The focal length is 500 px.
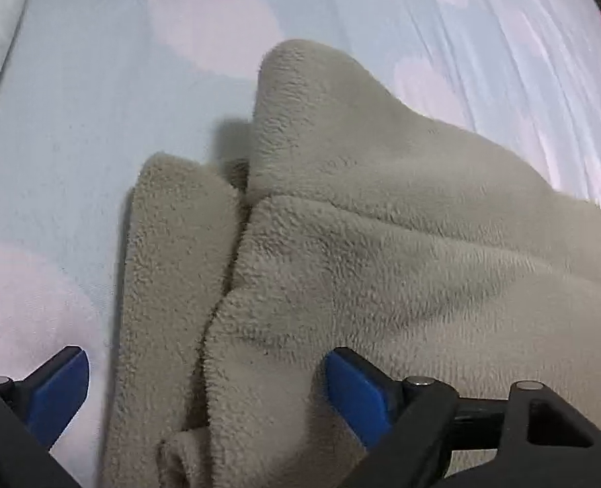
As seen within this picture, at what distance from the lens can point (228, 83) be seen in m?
0.208

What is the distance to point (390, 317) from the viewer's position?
15.0 centimetres

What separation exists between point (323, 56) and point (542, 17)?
1.842 feet

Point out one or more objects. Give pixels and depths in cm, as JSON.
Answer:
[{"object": "fleece", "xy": [409, 260], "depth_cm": 15.3}]

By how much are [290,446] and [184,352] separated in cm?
4.1

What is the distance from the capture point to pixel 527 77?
1.395 ft

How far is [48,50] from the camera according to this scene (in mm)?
161

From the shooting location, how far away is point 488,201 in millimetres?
180

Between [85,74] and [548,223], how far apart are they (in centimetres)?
19.9

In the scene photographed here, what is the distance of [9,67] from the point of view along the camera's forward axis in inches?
5.90

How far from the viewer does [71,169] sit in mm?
156

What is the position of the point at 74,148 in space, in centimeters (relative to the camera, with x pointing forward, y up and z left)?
(15.8, 3.4, 7.7)

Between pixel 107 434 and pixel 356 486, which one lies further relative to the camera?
pixel 107 434

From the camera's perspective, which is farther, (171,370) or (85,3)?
(85,3)

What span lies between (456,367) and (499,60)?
1.130 ft

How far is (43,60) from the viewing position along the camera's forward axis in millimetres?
159

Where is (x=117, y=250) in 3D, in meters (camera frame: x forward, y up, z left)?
(0.158, -0.002, 0.060)

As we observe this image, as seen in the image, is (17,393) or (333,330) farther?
(333,330)
